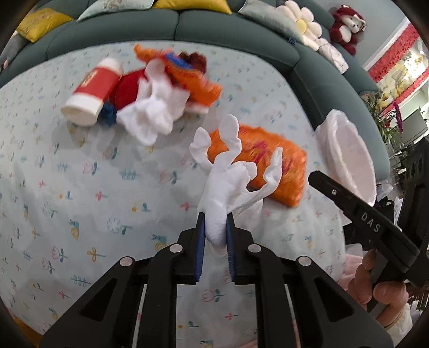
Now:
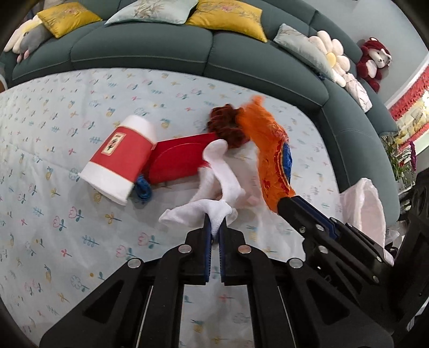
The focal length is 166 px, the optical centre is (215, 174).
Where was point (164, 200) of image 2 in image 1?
hidden
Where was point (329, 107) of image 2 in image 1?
[300, 66]
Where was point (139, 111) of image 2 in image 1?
hidden
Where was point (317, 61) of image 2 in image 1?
[283, 26]
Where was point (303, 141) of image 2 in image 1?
[262, 78]
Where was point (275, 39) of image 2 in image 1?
[240, 11]
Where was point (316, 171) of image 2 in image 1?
[278, 99]
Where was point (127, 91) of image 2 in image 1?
[100, 59]
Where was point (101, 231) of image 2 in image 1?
[73, 154]
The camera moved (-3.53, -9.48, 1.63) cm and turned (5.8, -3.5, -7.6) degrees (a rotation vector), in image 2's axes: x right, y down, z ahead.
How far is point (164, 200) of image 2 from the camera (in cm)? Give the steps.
Same point in image 1: hidden, so can't triangulate
Depth by eye ≈ 18.3 cm
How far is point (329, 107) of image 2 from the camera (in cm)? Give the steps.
Same point in image 1: (300, 66)
Lens distortion: too large to triangulate
Depth by eye ≈ 70.5 cm
